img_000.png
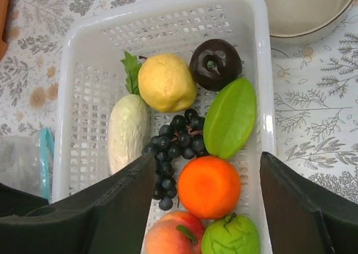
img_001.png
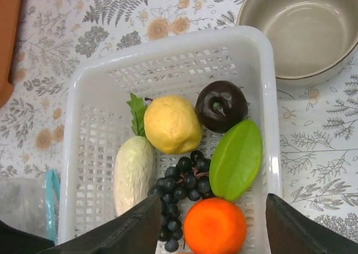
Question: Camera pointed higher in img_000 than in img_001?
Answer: no

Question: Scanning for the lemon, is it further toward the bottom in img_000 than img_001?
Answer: no

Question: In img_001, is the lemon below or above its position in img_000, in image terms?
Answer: below

